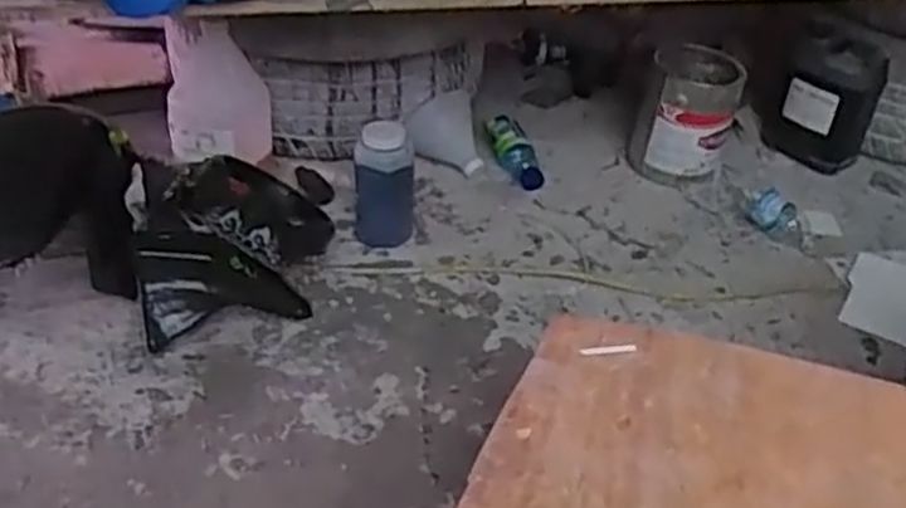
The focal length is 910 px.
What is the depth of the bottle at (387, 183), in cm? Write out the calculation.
Edges: (383, 120), (383, 247)
True span ≈ 19.9 cm
Span in the image = 247 − 120 = 127 px
Depth = focal length × true span ÷ span in the image = 910 × 19.9 ÷ 127 = 142.6 cm
